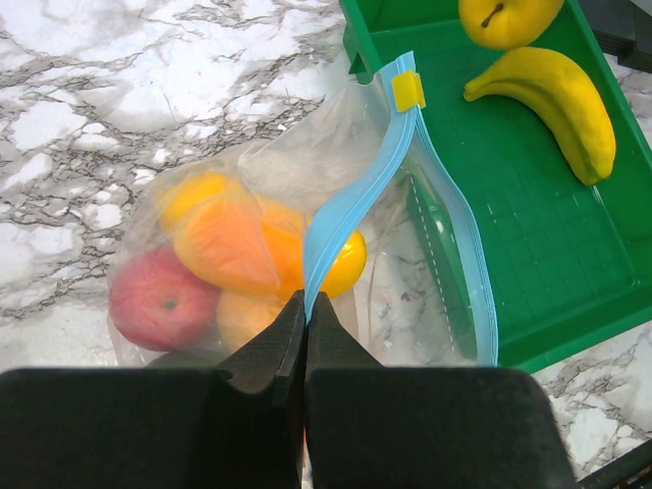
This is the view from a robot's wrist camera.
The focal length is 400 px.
Q1. Knock the banana into the red fruit at pixel (161, 308): which way does the red fruit at pixel (161, 308) go on camera, left or right?
A1. left

Q2. In a top-to-bottom list of what's in the photo, would the red fruit at pixel (161, 308) be placed after the yellow fruit at pixel (496, 24)?
A2. yes

Q3. Suppose the red fruit at pixel (161, 308) is moved to where the banana now sits. Which way does it go in the image, right or left?
A3. right

Q4. If the camera focused exactly on the banana, would the red fruit at pixel (161, 308) be blurred because it lies in front of the focus or behind the focus?
A4. in front of the focus

